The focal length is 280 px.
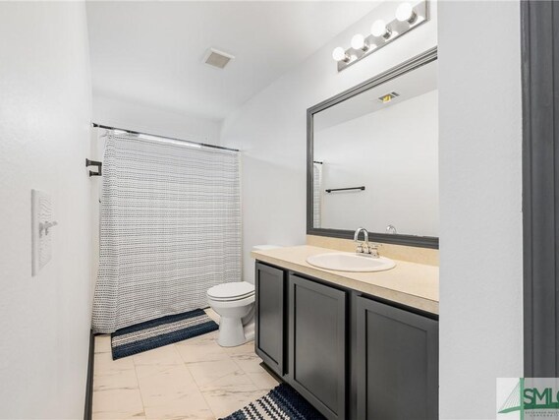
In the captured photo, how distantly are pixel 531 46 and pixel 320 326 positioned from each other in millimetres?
1349

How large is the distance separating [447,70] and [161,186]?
2758 millimetres

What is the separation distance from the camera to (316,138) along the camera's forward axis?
7.45 ft

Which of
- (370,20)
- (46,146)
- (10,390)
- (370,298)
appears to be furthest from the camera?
(370,20)

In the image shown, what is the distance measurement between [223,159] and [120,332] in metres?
2.03

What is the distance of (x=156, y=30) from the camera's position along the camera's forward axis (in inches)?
80.0

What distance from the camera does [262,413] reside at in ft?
5.11

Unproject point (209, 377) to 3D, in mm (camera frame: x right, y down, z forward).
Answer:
(-479, 1150, 1904)

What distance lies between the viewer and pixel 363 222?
1.90 meters

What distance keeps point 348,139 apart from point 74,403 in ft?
6.76

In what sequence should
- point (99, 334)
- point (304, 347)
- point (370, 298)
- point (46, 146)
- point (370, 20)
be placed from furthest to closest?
point (99, 334), point (370, 20), point (304, 347), point (370, 298), point (46, 146)

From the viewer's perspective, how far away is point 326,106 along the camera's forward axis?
2.16m

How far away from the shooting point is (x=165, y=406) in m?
1.62

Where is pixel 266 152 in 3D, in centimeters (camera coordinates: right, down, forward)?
(-13, -60, 290)

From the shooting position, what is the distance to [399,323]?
1.07m

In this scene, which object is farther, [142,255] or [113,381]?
[142,255]

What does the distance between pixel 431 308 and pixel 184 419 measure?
145 centimetres

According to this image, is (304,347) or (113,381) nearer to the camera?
(304,347)

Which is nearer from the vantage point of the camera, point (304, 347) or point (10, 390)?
point (10, 390)

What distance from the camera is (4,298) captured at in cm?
35

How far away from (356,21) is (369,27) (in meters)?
0.14

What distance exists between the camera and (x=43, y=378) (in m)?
0.55

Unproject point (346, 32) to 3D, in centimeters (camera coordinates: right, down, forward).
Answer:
(49, -130, 202)
